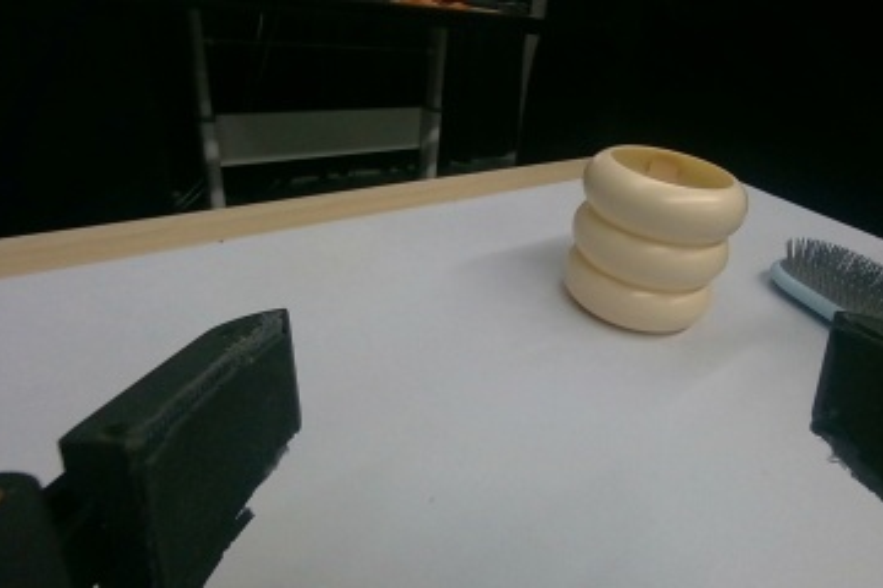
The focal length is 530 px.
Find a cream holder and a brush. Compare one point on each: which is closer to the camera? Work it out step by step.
Cream holder: at (661, 214), depth ≈ 30.3 cm
Brush: at (822, 275), depth ≈ 41.7 cm
Comparison: 30.3 < 41.7
Closer: cream holder
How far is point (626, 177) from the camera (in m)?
0.31
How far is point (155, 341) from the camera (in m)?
0.28
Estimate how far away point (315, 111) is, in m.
1.64
